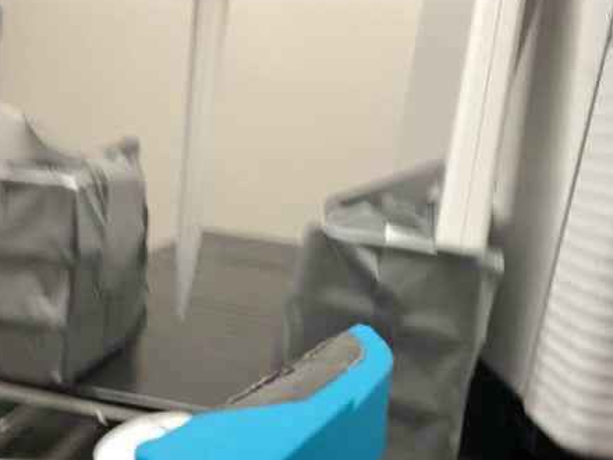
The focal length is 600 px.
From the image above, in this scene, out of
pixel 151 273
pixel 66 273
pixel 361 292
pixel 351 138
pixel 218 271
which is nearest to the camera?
pixel 361 292

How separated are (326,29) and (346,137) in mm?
166

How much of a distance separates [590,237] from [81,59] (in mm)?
1027

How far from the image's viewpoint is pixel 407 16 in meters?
0.949

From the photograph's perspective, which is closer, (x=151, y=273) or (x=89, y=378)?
(x=89, y=378)

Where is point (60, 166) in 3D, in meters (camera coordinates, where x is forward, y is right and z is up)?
(0.355, -0.142, 0.036)

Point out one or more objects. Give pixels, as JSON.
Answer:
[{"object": "cap", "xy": [142, 435]}]

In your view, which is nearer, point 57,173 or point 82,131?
point 57,173

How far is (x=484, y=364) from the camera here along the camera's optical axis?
0.327m

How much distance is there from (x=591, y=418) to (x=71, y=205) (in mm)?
254

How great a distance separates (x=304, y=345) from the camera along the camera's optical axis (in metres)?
0.269

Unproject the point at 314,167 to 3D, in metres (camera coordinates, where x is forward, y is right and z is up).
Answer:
(1.017, 0.013, 0.103)

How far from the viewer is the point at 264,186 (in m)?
1.040

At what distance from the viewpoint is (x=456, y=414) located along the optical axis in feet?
0.863

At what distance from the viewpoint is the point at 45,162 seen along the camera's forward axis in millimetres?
364

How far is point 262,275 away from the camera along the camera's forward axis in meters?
0.620

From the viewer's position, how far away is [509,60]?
9.72 inches

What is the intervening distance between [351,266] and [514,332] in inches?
3.62
